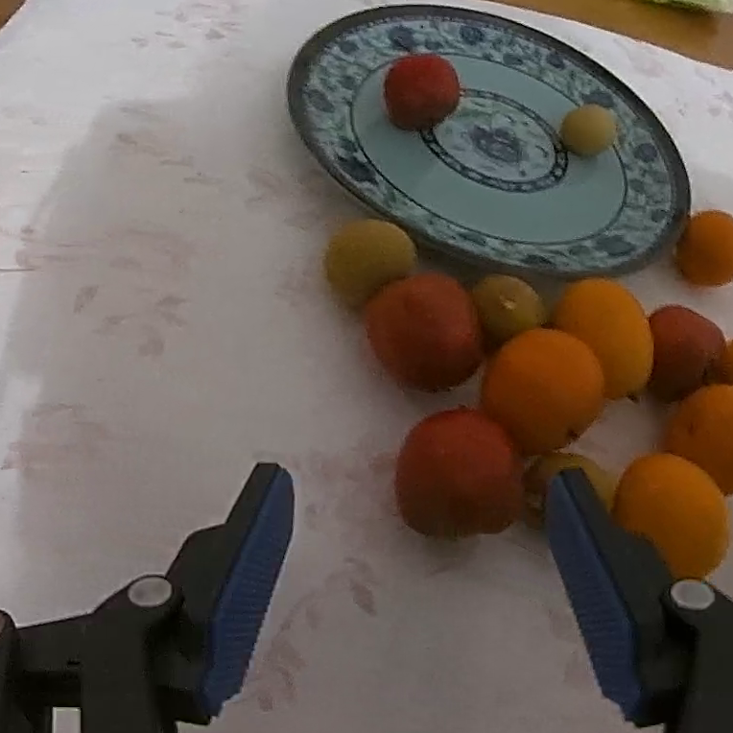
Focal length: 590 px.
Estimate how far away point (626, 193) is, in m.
0.240
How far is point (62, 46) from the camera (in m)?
0.224
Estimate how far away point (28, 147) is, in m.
0.186
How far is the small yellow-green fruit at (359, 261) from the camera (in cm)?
17.5
